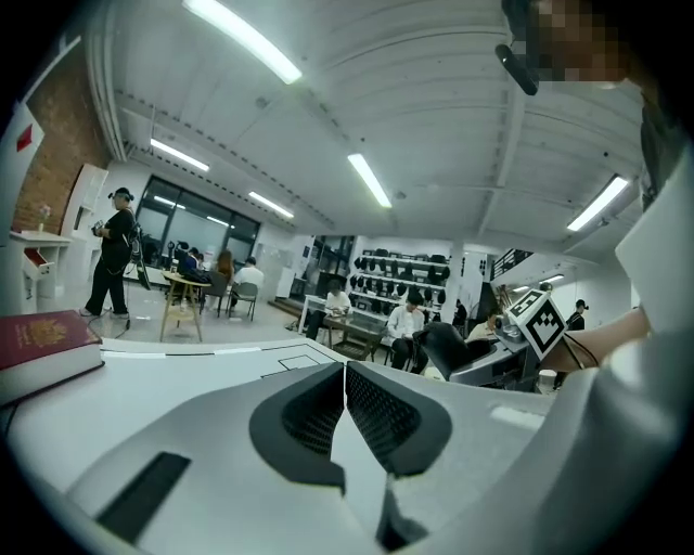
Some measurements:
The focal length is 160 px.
What's the distance to the spot at (x=268, y=254) from the camera position? Measure in centimeters. Number only. 473
Depth of the spot at (x=318, y=256) from the viewer? Measure in centimeters. Number only. 509
Distance from camera to the spot at (x=401, y=179): does it exceed 540 cm? No
